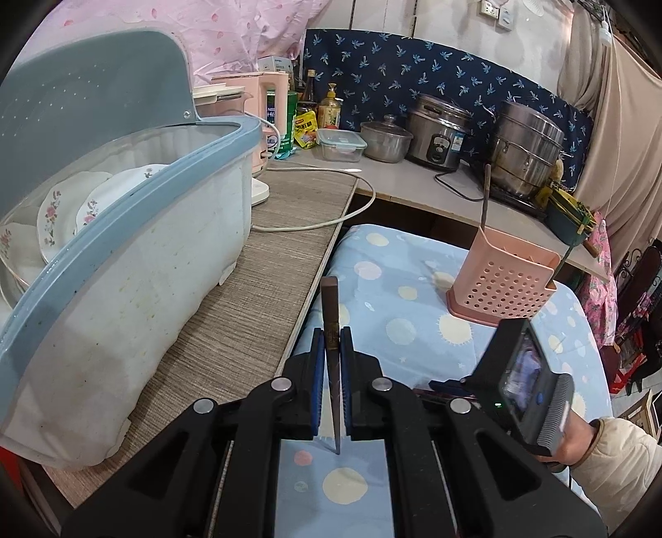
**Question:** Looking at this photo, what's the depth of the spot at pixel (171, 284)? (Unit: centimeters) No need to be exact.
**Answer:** Roughly 17 centimeters

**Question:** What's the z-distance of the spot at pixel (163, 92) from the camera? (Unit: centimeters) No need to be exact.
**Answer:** Roughly 22 centimeters

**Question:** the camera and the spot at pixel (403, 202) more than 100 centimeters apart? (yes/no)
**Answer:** No

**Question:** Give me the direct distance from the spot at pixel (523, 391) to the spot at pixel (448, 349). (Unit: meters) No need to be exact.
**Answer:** Roughly 0.20 meters

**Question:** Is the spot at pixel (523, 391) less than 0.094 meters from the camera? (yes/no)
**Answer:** No

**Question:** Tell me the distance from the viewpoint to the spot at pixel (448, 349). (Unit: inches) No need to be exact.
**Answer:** Roughly 13 inches

